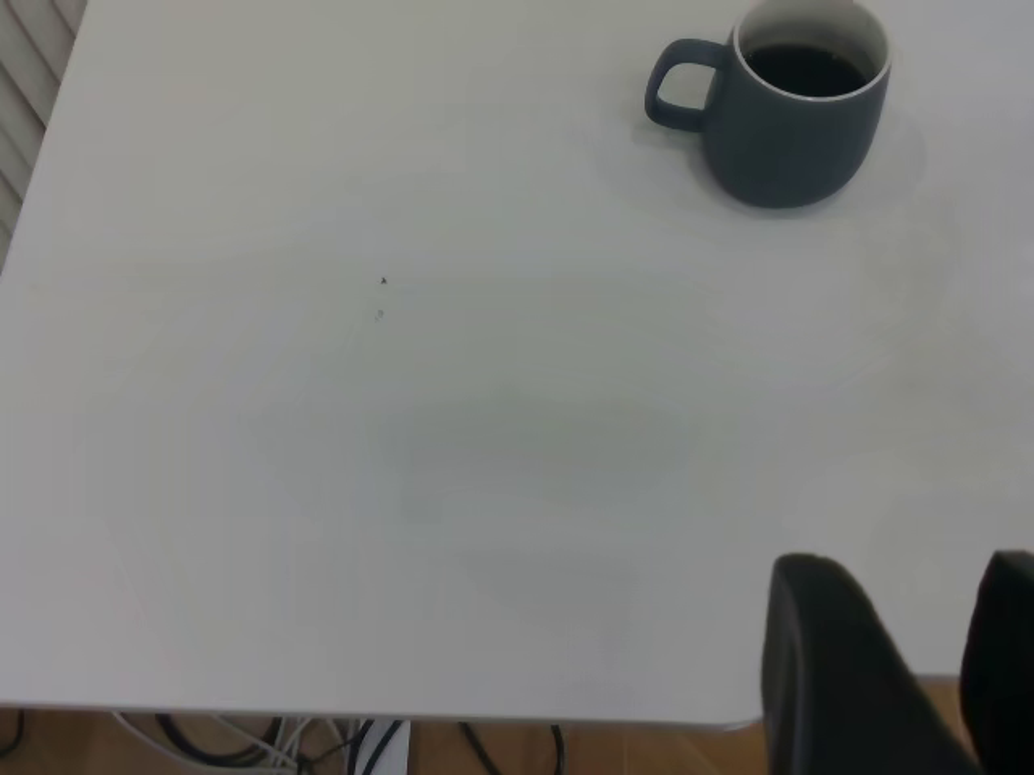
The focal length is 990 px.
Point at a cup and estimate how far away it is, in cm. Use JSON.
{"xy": [787, 120], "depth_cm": 50.6}
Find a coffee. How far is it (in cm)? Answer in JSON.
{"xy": [805, 71], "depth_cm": 55.4}
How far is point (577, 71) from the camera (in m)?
0.619
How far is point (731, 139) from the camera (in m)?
0.544
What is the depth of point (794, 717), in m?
0.086
